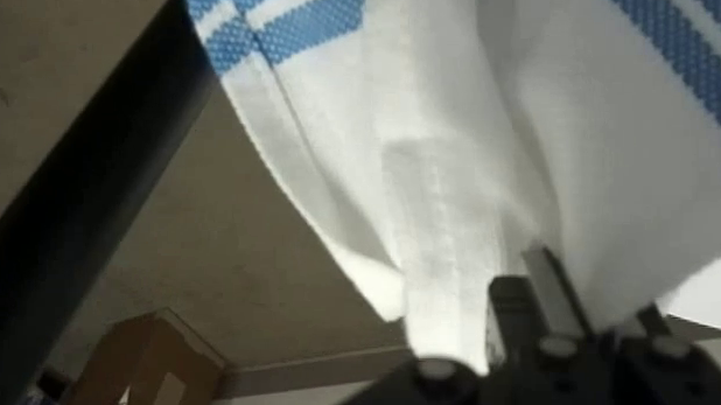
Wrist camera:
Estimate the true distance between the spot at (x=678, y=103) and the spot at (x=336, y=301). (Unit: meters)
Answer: 2.126 meters
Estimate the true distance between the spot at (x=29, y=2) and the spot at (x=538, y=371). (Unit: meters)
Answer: 1.882 meters
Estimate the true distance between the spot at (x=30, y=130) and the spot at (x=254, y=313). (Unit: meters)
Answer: 0.749 meters
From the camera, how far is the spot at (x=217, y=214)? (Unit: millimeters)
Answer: 2125 millimeters
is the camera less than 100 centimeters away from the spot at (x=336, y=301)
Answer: No
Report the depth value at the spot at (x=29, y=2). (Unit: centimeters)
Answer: 181.2 centimeters
